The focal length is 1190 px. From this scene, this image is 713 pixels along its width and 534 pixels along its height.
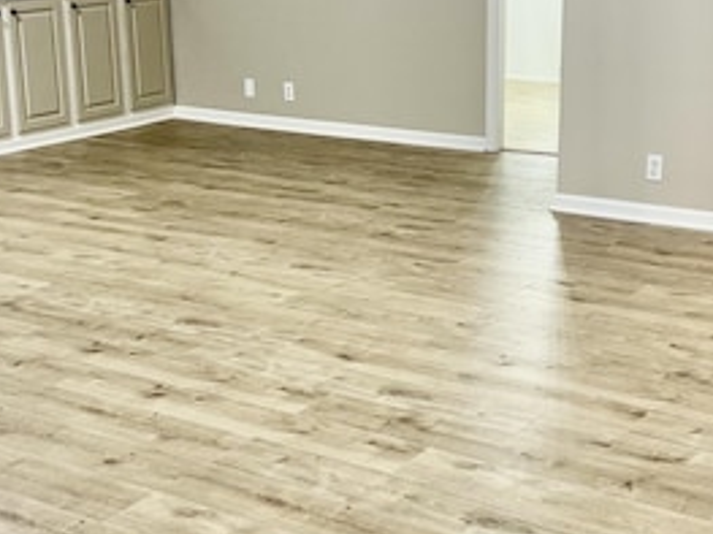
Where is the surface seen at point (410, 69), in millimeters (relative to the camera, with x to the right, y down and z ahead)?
(332, -1209, 7224)

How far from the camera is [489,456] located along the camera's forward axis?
127 inches

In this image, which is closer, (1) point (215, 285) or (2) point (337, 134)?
(1) point (215, 285)

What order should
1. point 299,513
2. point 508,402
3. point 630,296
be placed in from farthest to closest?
point 630,296
point 508,402
point 299,513

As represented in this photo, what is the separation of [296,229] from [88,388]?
76.9 inches

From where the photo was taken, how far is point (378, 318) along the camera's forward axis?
431 cm

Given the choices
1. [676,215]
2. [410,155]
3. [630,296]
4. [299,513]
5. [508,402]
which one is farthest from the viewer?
[410,155]

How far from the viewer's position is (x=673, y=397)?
3.58 metres

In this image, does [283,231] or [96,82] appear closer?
[283,231]

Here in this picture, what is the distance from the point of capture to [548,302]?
446 centimetres

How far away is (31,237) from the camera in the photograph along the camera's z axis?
17.9ft

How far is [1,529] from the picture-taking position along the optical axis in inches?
114

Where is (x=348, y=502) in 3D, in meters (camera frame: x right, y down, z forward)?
(-0.02, 0.59, 2.98)

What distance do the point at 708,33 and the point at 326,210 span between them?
1971mm

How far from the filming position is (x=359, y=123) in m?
7.55

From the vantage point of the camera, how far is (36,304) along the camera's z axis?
4.52m

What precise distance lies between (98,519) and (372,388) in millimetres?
1037

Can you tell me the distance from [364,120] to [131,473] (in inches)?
183

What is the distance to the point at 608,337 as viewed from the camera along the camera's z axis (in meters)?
4.09

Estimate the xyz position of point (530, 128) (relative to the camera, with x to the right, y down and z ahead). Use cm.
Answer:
(115, -92, 781)

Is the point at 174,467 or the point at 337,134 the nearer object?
the point at 174,467

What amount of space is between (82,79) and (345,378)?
4.50 m

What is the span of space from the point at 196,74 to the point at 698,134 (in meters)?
4.00
